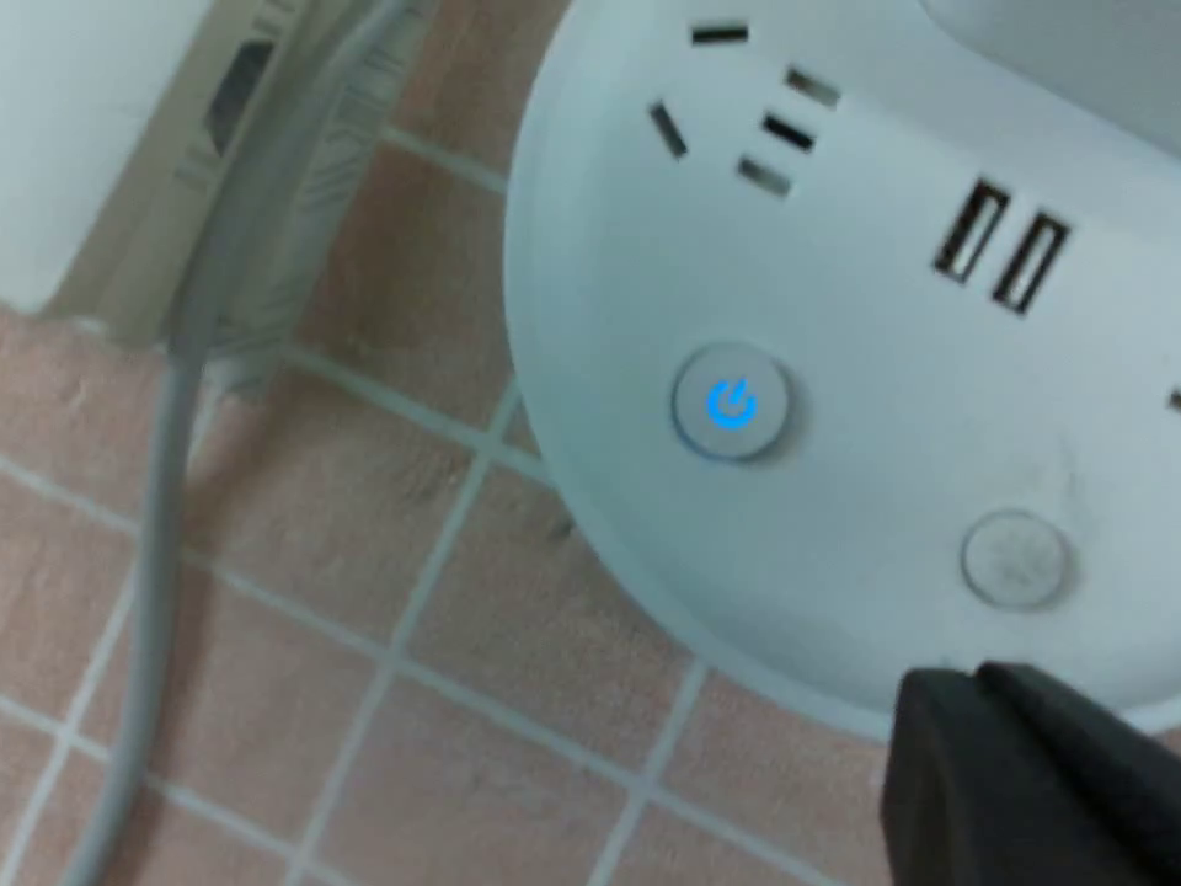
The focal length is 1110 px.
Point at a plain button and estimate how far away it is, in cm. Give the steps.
Location: (1015, 560)
Edge pixels: (960, 561), (1073, 561)
Size in the image = 1073 - 960 = 113 px
Physical size: about 1.6 cm
Depth = focal length * physical size / size in the image = 1110 * 1.6 / 113 = 15.7 cm
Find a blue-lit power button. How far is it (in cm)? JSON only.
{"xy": [731, 404], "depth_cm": 15.8}
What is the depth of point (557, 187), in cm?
16.2
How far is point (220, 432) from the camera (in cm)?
19.9
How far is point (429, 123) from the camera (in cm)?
19.2
